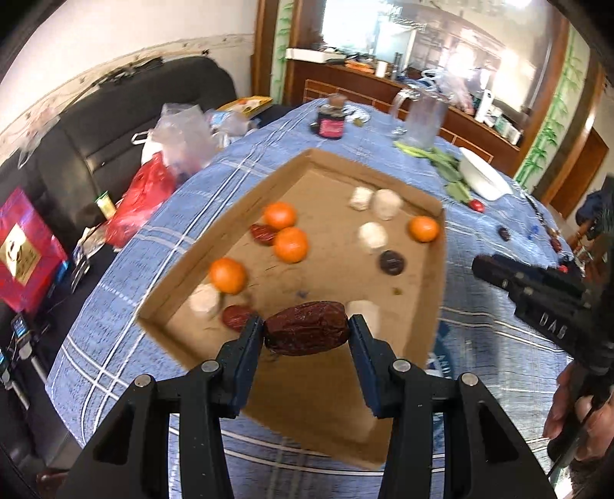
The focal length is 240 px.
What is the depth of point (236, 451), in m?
0.122
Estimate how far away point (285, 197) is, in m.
0.287
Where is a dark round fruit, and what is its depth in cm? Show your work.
Position in the image: (391, 260)
Endpoints: (392, 250), (392, 275)
Span in the image = 275 − 250 = 25 px
Physical span ≈ 2.5 cm
Distance from the camera = focal length × physical span / span in the image = 240 × 2.5 / 25 = 24.0 cm
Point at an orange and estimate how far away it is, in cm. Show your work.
Position in the image: (291, 247)
Endpoints: (291, 227), (291, 263)
Span in the image = 263 − 227 = 36 px
Physical span ≈ 3.3 cm
Distance from the camera = focal length × physical span / span in the image = 240 × 3.3 / 36 = 22.0 cm
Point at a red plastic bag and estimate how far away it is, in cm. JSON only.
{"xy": [152, 186], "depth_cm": 51.7}
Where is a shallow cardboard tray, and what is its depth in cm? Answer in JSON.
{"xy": [307, 399], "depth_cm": 15.5}
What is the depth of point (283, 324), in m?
0.107
